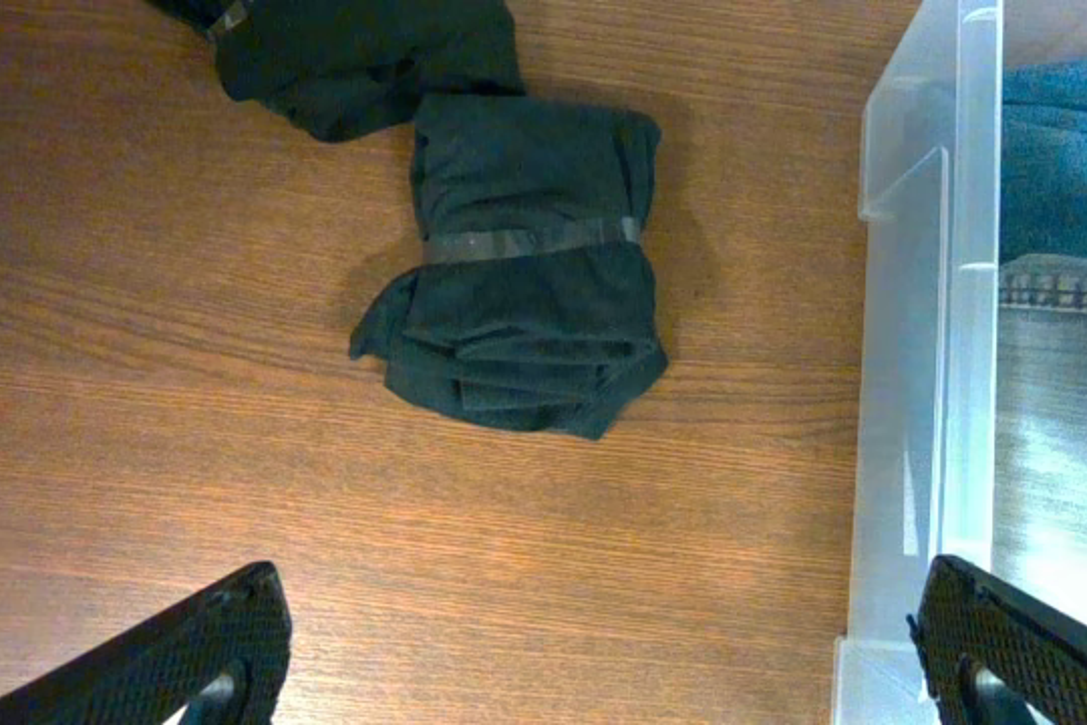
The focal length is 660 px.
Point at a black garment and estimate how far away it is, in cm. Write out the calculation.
Position in the image: (512, 335)
Edges: (499, 428), (540, 102)
Size in the image = √((540 − 499)² + (428 − 102)²) = 329 px
Real size ≈ 15.2 cm
Distance = focal length × real size / size in the image = 660 × 15.2 / 329 = 30.5 cm
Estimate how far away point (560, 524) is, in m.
0.32
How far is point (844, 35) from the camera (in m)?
0.35
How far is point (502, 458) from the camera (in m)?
0.32
